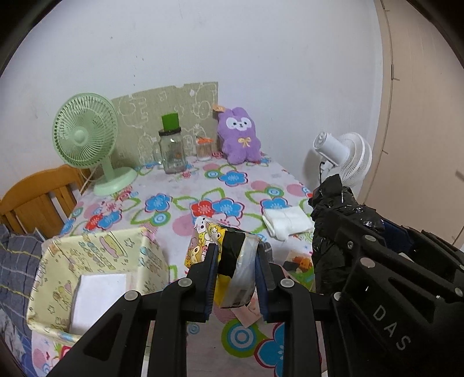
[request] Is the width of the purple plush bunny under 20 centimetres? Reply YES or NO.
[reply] YES
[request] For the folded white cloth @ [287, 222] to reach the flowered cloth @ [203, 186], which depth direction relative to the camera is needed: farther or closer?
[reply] farther
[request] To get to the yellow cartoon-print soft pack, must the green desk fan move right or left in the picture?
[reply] right
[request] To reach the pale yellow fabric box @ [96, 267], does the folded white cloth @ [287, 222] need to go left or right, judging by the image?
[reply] left
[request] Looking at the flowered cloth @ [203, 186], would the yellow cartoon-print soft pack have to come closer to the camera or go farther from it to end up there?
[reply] farther
